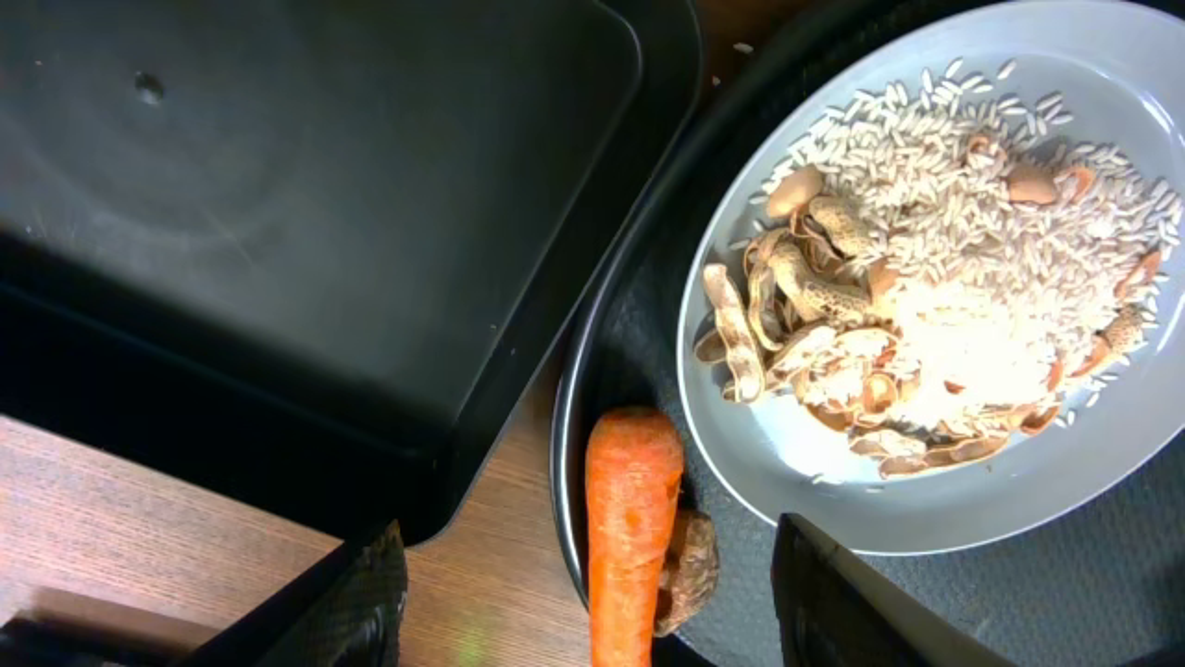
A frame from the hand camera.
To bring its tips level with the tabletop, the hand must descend 120 mm.
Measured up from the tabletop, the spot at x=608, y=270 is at 17 mm.
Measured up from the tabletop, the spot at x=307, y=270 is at 0 mm.
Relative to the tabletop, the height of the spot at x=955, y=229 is 20 mm.
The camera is 194 mm above the tabletop.
